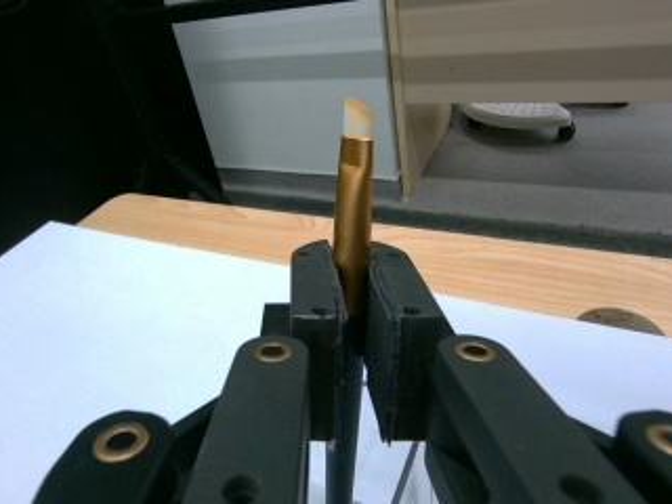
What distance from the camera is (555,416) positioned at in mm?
58

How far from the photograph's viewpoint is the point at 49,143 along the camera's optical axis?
4.027 feet

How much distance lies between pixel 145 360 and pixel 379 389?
0.267m

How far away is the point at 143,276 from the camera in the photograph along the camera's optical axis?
15.26 inches

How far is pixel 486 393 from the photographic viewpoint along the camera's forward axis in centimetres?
6.2

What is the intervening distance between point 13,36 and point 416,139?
1166 mm

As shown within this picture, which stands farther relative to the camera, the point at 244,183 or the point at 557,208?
the point at 244,183

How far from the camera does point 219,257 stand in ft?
1.285

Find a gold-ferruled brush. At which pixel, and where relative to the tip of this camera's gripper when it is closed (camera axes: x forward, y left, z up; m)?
(351,198), offset (-0.017, -0.002, 0.018)

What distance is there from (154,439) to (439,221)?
4.544 ft

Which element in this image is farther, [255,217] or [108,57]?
[108,57]

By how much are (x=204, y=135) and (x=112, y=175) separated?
0.329 meters

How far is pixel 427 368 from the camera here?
80 mm

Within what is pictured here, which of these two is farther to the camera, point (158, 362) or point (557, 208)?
point (557, 208)

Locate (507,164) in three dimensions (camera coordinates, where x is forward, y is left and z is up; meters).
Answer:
(1.589, -0.578, 0.296)

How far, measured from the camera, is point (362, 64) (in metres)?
1.287

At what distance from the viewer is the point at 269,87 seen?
143.3 cm

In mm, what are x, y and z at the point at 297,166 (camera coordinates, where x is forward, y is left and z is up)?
(1593, 138, 298)
